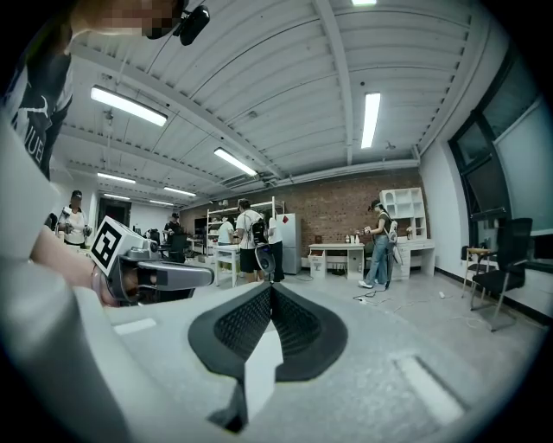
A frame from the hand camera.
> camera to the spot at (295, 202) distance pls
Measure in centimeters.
381.9 centimeters.
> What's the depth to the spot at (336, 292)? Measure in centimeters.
190.0 centimeters.
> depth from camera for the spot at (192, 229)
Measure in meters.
5.492 meters.
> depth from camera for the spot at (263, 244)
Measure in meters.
1.980 meters.
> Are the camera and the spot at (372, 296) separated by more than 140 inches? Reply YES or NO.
NO.
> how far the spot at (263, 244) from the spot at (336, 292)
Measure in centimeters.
147.7 centimeters.
